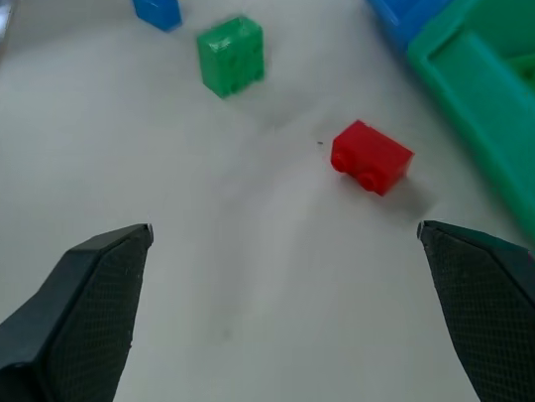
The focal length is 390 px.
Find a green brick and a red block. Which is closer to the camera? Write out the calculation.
Green brick: at (231, 47), depth ≈ 20.3 cm
Red block: at (366, 154), depth ≈ 17.9 cm
Comparison: 17.9 < 20.3
Closer: red block
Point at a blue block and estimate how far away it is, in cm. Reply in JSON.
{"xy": [157, 7], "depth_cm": 25.6}
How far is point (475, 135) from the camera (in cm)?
16.6
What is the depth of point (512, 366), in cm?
6.6
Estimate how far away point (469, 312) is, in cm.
7.9
